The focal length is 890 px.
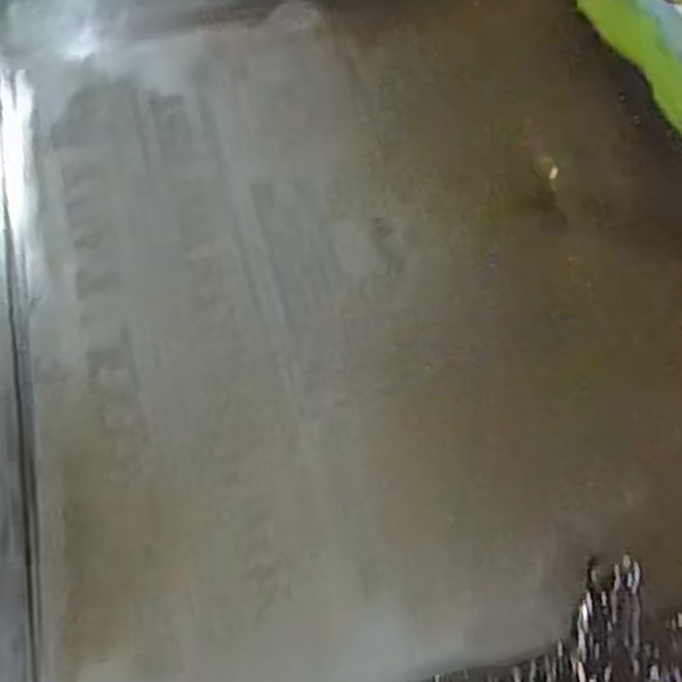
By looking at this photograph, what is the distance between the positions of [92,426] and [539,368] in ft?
0.688

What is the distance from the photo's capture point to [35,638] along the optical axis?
1.270 ft

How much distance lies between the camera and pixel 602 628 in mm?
363

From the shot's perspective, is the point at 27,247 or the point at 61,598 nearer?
the point at 61,598

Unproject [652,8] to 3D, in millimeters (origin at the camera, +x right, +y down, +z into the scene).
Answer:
(198, -213, 528)

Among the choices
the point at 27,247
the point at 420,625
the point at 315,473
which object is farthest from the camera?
the point at 27,247

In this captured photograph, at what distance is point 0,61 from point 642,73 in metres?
0.393

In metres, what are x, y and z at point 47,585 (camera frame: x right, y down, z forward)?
(-0.116, 0.098, 0.397)

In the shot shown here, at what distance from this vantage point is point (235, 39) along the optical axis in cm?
57.1

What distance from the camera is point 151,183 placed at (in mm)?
511

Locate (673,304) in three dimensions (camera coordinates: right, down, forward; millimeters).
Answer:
(173, -19, 438)

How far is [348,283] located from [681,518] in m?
0.202

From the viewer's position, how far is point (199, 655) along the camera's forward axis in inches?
14.93

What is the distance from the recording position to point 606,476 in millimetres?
397

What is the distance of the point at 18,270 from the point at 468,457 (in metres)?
0.249

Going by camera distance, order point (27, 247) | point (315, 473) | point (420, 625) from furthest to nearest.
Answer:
point (27, 247) > point (315, 473) > point (420, 625)

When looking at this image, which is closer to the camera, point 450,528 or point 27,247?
point 450,528

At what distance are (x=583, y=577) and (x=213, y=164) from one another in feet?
0.986

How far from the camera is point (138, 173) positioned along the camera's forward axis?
1.687ft

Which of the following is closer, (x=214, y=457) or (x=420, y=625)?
(x=420, y=625)

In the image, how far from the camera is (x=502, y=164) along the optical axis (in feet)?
1.625

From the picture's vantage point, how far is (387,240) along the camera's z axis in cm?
47.8

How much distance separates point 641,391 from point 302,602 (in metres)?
0.183
